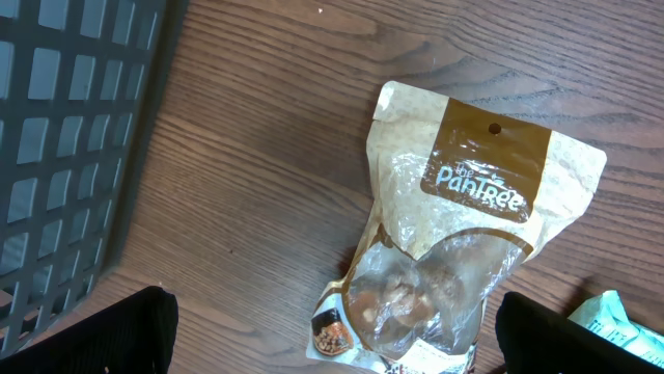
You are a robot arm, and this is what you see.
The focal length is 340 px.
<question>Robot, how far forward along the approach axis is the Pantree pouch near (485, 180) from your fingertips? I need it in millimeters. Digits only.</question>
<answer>122</answer>
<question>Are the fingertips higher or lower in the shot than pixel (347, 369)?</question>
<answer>Higher</answer>
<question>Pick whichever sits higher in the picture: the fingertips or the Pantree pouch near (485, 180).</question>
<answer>The Pantree pouch near (485, 180)</answer>
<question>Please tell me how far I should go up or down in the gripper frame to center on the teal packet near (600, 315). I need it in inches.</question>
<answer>4.1 down</answer>
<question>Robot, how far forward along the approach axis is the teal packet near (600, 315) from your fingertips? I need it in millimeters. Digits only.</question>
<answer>94</answer>
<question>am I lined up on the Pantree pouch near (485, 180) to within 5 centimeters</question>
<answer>No</answer>
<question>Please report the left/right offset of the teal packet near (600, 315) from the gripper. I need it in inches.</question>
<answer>7.1 to the right</answer>
